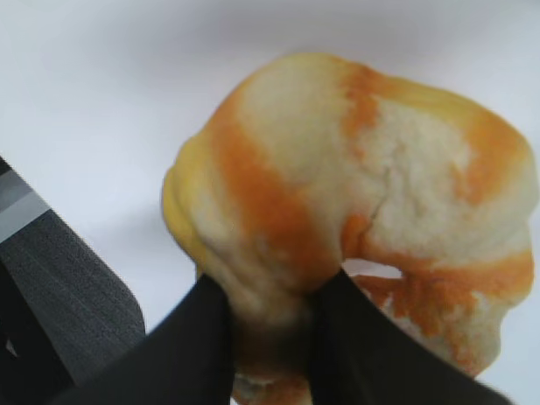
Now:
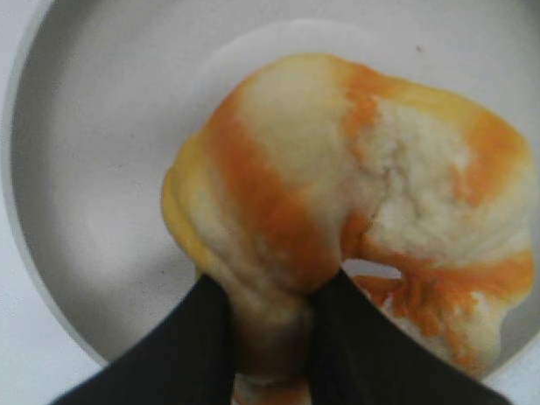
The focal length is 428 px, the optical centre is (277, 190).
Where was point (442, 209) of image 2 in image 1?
moved
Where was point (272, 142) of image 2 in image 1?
moved
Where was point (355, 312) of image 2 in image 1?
on the gripper
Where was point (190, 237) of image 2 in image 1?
moved
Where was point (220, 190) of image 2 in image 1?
moved
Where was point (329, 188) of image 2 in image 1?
moved
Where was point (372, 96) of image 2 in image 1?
moved
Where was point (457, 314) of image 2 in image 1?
moved
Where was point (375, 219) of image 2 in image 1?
moved
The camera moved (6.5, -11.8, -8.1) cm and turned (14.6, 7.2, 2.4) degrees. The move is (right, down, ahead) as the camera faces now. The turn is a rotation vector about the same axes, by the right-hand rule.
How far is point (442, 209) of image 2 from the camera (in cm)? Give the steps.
In image 1: it moved, so can't triangulate
Depth ~ 8.5 cm
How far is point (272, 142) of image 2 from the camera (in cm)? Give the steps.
In image 1: it moved, so can't triangulate
Depth ~ 8.3 cm
